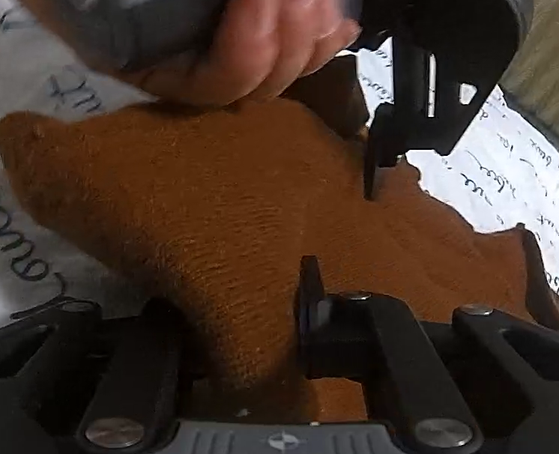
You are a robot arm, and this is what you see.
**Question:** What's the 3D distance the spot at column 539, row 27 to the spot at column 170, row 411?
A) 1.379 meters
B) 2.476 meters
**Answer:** A

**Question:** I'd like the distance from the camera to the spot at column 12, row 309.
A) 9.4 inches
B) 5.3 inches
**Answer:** B

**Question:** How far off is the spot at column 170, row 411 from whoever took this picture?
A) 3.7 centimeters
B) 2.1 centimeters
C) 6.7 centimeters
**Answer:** C

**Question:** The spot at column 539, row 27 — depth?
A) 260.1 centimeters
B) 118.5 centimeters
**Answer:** B

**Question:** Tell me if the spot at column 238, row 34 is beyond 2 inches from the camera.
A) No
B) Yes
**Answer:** B

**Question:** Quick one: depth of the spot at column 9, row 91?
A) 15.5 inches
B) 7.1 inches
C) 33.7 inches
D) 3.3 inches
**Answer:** B

